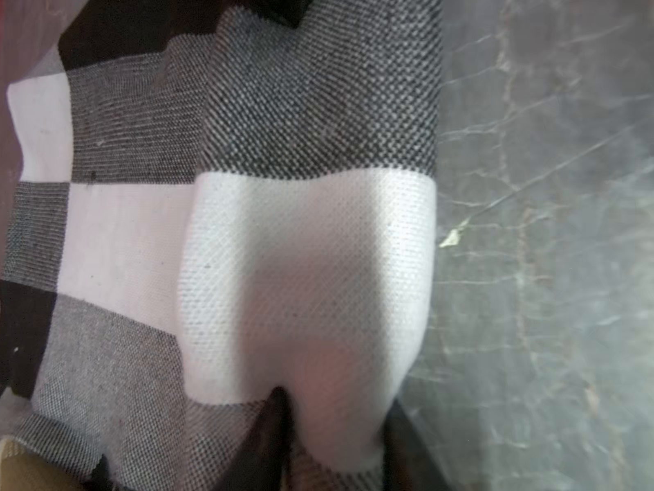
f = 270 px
Determine whether the checked scarf at pixel x=281, y=254 is positioned at a distance of less than 220 millimeters from the camera. Reply YES or NO. YES
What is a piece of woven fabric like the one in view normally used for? Fabric like this is normally used for covering, wiping or wrapping things.
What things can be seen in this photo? Checked cloth, scuffed grey surface, blurry dark gripper tips
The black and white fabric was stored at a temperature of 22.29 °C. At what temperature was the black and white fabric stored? 22.29 °C
How far is pixel x=125, y=193 to the checked scarf at pixel x=281, y=254? 124 millimeters
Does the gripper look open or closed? The gripper looks partly open, with its two dark tips apart and some cloth between them.
